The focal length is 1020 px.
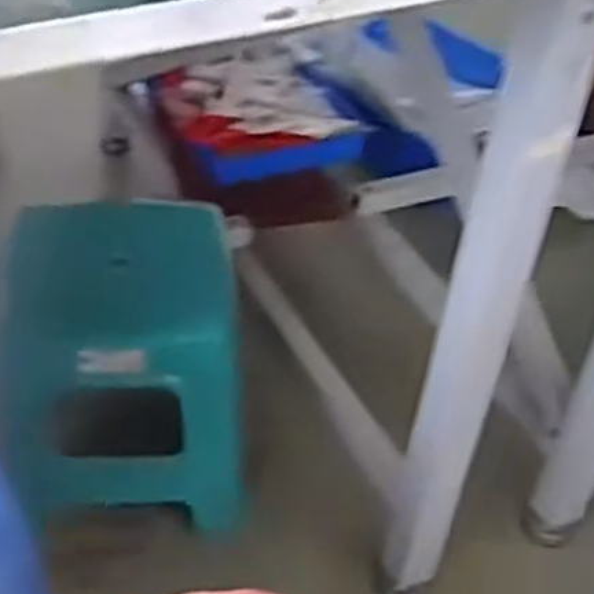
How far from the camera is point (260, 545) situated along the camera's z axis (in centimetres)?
114.8

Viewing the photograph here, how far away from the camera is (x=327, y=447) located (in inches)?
45.07

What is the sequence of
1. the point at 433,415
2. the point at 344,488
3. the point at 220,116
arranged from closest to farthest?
the point at 433,415 < the point at 344,488 < the point at 220,116

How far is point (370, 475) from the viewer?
3.653 feet

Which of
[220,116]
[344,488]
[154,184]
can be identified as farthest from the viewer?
[154,184]

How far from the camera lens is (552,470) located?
113.3 centimetres

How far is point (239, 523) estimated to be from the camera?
115.2 cm

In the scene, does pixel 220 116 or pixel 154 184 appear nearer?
pixel 220 116

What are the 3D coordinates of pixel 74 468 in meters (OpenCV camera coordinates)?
(-0.233, 0.180, 1.046)

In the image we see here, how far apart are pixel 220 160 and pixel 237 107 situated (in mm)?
79

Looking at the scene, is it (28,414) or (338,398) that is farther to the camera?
(338,398)

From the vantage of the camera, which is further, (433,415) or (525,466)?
(525,466)

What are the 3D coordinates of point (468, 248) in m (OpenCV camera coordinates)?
(0.132, -0.037, 0.820)

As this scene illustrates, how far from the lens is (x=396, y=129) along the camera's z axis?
148.8 cm

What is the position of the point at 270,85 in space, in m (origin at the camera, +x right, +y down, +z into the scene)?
(-0.040, -0.296, 1.474)

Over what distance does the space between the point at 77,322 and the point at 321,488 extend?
344 mm

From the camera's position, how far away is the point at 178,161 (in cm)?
149.4

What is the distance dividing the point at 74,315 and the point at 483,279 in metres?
0.408

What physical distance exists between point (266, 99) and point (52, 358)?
1.964 feet

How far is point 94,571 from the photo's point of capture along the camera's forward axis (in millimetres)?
1094

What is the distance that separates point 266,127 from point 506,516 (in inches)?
23.76

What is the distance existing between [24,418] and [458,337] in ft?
1.443

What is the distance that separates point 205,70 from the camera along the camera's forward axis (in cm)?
142.4
